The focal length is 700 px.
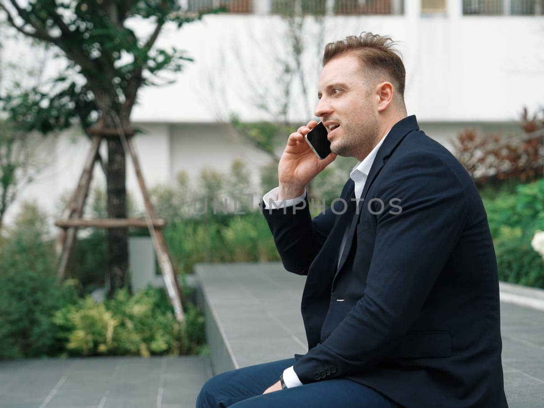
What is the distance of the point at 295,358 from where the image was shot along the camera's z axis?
2136 mm

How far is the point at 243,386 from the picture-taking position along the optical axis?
2.18 m

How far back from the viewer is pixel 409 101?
16.1 metres

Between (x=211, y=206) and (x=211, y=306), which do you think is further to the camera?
(x=211, y=206)

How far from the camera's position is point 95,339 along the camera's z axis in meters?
6.35

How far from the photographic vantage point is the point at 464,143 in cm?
1317

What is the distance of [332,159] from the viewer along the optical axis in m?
2.27

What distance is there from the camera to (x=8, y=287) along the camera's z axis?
618 centimetres

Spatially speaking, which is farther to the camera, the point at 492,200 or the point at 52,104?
the point at 492,200

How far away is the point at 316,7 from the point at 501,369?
11.5 metres

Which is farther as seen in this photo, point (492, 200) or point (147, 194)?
point (492, 200)

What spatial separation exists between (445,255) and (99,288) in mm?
8032

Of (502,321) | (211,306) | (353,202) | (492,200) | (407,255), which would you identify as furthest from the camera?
(492,200)

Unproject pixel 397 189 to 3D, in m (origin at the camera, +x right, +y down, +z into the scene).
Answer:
(0.31, -0.04, 1.74)

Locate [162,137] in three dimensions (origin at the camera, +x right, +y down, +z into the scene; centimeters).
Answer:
(-253, -154, 1639)

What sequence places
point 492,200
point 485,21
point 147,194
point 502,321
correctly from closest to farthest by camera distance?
point 502,321 < point 147,194 < point 492,200 < point 485,21

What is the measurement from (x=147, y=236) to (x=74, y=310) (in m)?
4.40

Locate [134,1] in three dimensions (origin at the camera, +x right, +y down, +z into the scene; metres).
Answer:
(-1.44, -2.13, 7.40)

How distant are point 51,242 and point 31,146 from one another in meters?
4.84

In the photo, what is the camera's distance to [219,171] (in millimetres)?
14977

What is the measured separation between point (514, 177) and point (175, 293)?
8024 mm

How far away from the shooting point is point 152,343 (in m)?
6.39

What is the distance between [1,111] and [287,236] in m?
7.01
